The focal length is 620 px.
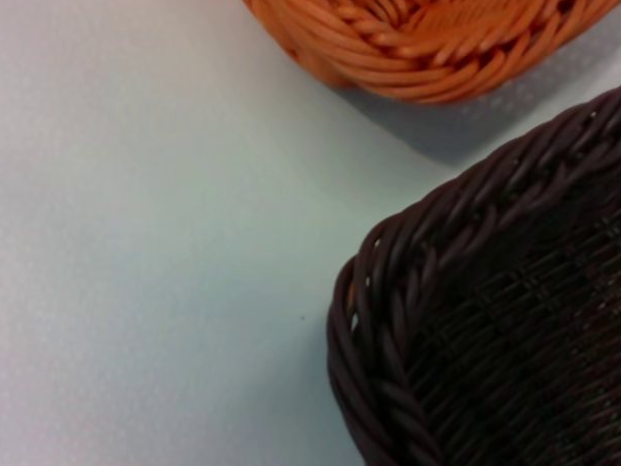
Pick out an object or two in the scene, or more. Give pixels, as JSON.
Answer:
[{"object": "orange basket", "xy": [428, 43]}, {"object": "brown basket", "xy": [489, 328]}]

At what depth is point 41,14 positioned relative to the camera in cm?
25.4

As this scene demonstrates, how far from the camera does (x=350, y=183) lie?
0.265 m

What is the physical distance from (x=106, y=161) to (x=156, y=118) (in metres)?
0.027

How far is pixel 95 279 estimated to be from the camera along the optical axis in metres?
0.249

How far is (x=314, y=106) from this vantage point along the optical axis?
0.265 metres

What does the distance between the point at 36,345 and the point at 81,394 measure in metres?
0.026

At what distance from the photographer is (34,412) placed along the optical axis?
24.3 centimetres

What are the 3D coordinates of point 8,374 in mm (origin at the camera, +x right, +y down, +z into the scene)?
(-118, 55, 243)

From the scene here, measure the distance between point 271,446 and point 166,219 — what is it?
102 mm

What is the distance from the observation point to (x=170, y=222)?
255mm

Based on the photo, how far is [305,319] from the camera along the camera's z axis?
0.258 m

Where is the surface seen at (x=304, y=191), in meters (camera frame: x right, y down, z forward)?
(-0.003, -0.018, 0.262)

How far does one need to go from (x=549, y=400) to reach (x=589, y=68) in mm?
148

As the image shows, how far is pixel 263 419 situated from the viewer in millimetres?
254
